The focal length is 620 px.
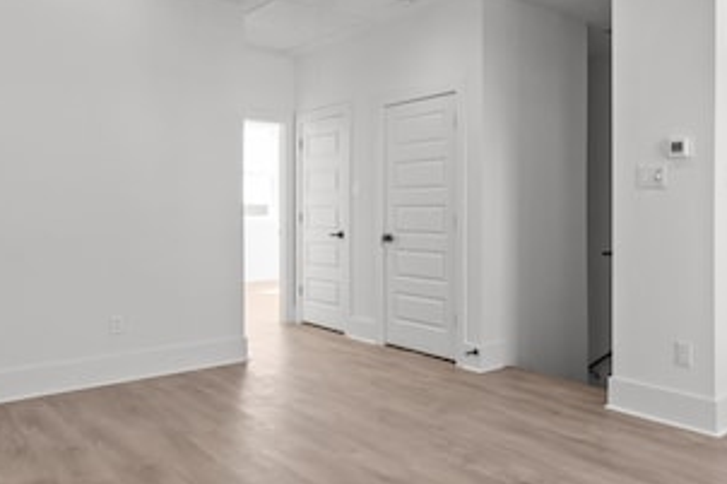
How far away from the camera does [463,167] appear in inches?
192

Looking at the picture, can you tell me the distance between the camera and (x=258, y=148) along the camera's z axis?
11239 mm

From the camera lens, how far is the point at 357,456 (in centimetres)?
314

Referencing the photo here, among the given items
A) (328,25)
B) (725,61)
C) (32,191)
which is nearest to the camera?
(725,61)

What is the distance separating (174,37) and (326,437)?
3256 mm

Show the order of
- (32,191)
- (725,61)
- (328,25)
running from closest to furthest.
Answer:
(725,61) < (32,191) < (328,25)

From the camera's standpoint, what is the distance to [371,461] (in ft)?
10.1

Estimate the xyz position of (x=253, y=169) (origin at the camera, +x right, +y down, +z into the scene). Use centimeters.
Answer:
(-174, -124, 1110)

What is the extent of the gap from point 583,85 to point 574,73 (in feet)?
0.56

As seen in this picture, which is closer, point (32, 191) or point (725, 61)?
point (725, 61)

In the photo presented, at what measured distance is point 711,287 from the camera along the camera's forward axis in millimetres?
3156

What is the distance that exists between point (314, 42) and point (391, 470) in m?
4.71

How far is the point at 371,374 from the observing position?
468cm

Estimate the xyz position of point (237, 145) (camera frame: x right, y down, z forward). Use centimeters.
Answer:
(-97, -79, 532)

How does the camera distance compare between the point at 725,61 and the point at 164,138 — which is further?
the point at 164,138

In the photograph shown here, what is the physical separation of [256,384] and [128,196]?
1649 mm

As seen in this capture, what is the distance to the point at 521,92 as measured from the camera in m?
4.97

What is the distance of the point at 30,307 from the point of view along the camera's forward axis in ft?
14.8

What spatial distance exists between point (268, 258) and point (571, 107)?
6914mm

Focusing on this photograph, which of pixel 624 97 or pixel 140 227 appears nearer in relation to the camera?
pixel 624 97

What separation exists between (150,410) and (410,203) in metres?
2.54

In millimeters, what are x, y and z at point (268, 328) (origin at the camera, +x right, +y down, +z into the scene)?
(-927, 910, 6875)

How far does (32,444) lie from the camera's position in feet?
11.8
